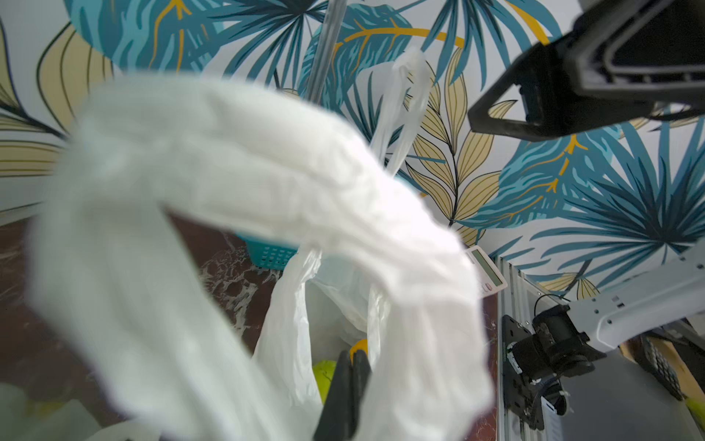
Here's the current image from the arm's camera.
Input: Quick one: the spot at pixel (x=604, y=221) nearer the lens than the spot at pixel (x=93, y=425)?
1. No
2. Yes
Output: 1
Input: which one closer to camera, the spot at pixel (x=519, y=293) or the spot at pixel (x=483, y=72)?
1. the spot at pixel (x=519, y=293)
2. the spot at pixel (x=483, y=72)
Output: 2
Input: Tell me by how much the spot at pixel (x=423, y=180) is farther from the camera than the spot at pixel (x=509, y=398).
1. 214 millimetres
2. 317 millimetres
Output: 2
